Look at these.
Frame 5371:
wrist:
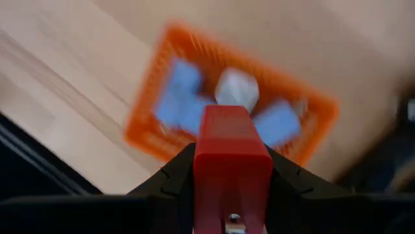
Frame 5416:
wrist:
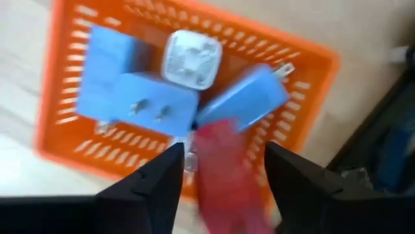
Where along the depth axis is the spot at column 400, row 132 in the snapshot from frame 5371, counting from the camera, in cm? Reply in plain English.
The spot at column 400, row 132 in the snapshot from frame 5371 sits 20.1 cm from the camera.

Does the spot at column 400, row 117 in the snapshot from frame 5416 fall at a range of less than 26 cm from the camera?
Yes.

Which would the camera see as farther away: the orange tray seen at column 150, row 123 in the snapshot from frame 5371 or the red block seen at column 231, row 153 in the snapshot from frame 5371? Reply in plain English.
Looking at the orange tray seen at column 150, row 123 in the snapshot from frame 5371 and the red block seen at column 231, row 153 in the snapshot from frame 5371, the one further back is the orange tray.

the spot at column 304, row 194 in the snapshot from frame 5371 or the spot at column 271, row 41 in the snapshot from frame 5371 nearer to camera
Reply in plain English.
Checking the spot at column 304, row 194 in the snapshot from frame 5371 against the spot at column 271, row 41 in the snapshot from frame 5371, the one with less depth is the spot at column 304, row 194 in the snapshot from frame 5371.

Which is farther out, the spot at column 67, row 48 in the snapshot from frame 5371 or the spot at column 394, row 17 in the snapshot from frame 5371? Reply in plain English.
As for the spot at column 67, row 48 in the snapshot from frame 5371 and the spot at column 394, row 17 in the snapshot from frame 5371, the farther away is the spot at column 67, row 48 in the snapshot from frame 5371.

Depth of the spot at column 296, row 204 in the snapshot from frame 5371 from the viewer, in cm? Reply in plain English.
The camera sees the spot at column 296, row 204 in the snapshot from frame 5371 at a depth of 6.1 cm.

